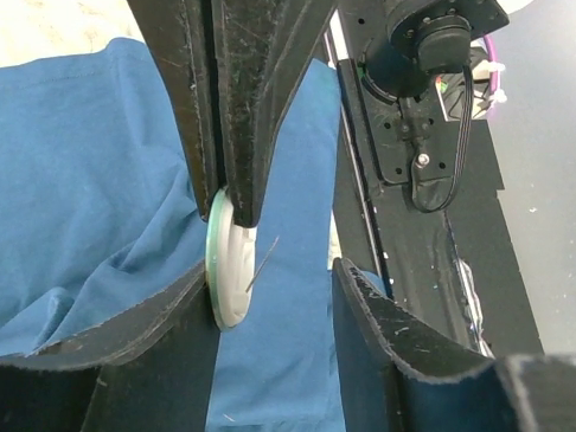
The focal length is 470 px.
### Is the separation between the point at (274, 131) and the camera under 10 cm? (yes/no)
no

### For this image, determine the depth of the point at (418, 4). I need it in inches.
The depth is 11 in.

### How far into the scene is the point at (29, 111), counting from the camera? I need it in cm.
I'd say 35 cm.

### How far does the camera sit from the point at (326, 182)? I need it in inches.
The depth is 15 in.

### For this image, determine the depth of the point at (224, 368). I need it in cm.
The camera is 29 cm from the point at (224, 368).

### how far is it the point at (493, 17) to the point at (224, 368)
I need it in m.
approx 0.27 m

